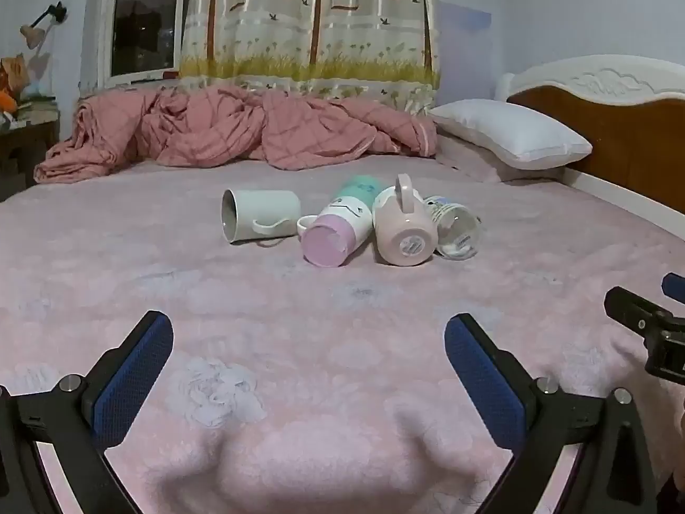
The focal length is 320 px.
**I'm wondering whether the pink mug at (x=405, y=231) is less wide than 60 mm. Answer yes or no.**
No.

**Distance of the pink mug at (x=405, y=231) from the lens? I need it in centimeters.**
That's 40.3 cm.

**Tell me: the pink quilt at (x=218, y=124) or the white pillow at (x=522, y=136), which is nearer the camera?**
Should be the white pillow.

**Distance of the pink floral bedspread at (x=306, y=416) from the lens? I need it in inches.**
Depth: 7.4 in.

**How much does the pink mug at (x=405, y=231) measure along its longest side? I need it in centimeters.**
11.6 cm or so.

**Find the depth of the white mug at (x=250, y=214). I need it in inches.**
Depth: 18.4 in.

